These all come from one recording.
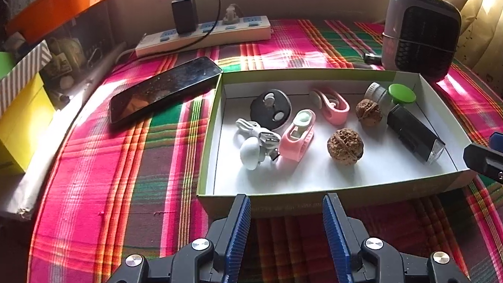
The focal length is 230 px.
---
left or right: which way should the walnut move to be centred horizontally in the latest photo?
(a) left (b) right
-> a
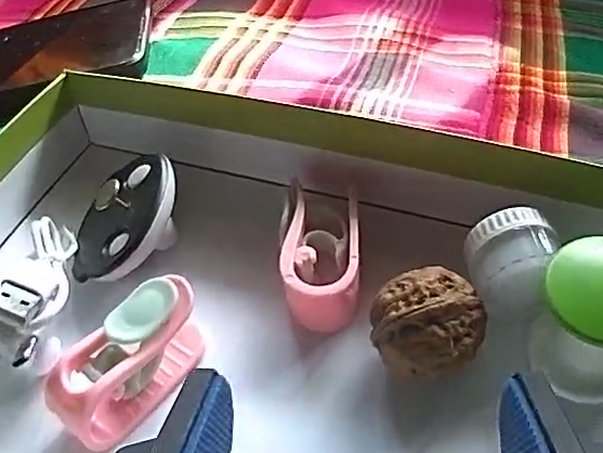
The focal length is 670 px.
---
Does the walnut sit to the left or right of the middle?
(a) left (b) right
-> b
